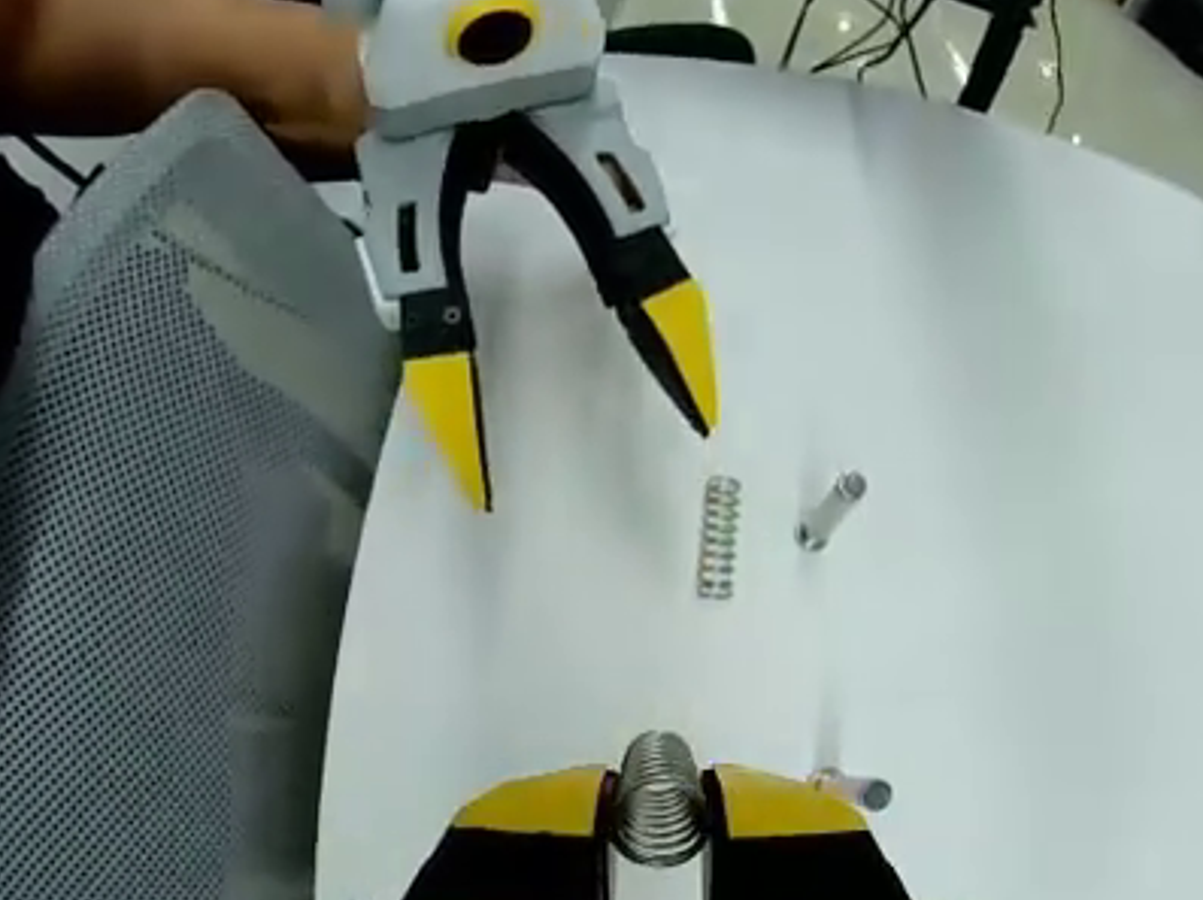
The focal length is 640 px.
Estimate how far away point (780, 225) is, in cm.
35.7
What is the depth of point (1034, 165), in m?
0.41
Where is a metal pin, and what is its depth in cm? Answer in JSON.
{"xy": [816, 525], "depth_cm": 25.9}
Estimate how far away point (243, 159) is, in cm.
21.0
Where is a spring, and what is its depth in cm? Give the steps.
Location: (722, 489)
Edges: (713, 599), (723, 478)
Apparent span = sqrt((723 - 713)**2 + (599 - 478)**2) = 121 px
True span ~ 5.5 cm
Depth = focal length * true span / apparent span = 640 * 5.5 / 121 = 29.1 cm
